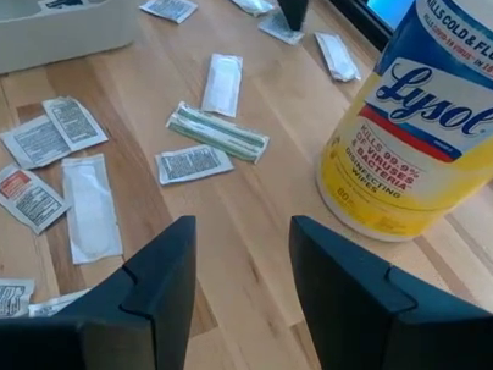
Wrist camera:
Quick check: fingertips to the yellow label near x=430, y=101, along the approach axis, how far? Something like 11.9 centimeters.
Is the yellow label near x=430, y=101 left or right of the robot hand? Easy: right.
